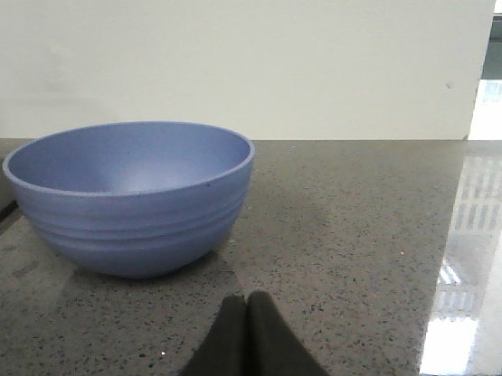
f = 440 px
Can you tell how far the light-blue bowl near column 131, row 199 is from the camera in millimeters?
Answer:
Around 212 mm
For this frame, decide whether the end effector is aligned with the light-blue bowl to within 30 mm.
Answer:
No
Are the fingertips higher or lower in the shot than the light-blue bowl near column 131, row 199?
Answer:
Lower
